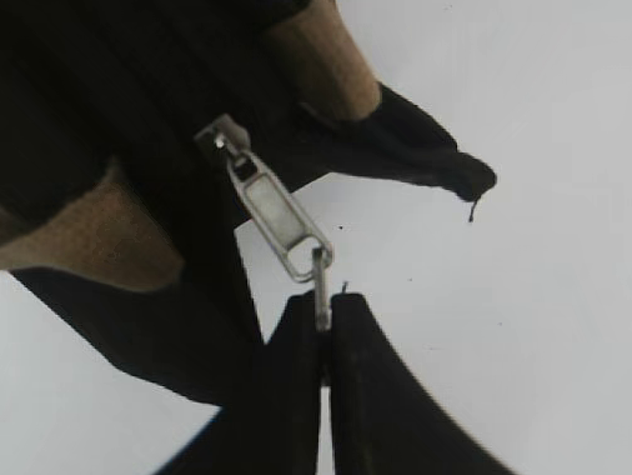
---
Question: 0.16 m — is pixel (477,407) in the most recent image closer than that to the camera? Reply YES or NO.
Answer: NO.

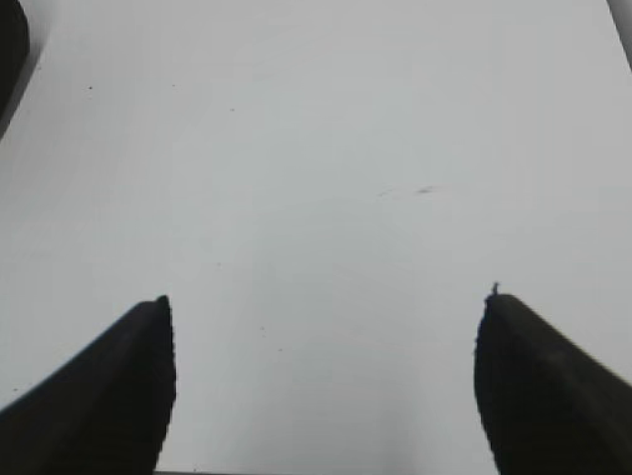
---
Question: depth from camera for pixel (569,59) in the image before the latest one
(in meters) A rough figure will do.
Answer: 0.36 m.

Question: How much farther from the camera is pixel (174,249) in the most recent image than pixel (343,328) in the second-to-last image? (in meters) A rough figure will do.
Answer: 0.26 m.

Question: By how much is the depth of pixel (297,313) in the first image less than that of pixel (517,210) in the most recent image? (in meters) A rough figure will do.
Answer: 0.30 m.

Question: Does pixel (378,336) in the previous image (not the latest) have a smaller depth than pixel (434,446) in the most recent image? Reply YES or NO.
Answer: YES.

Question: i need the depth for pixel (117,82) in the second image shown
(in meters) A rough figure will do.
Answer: 0.43 m.

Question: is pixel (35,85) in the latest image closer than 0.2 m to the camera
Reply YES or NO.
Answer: NO.

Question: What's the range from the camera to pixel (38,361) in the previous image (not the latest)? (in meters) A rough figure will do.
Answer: 0.31 m.

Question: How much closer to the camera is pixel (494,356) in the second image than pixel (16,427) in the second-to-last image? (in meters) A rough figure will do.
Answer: 0.20 m.

